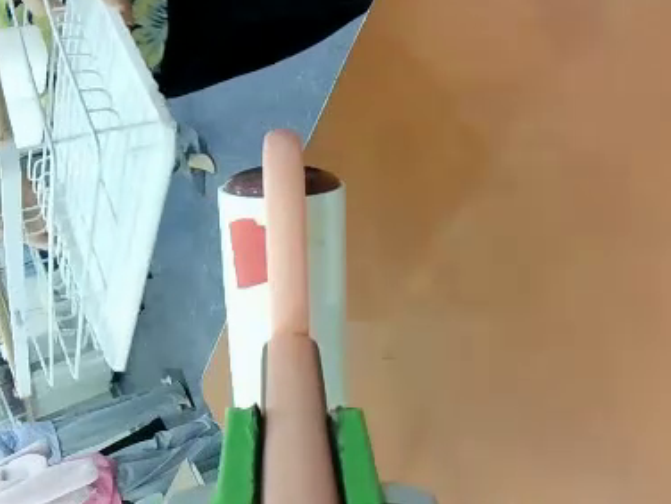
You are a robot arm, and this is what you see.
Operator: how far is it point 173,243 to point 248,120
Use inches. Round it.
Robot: 51 inches or so.
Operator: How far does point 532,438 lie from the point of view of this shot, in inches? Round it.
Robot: Estimated at 20 inches.
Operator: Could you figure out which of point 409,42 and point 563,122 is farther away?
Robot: Point 409,42 is the farther one.
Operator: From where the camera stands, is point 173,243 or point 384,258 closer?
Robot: Point 384,258 is nearer.
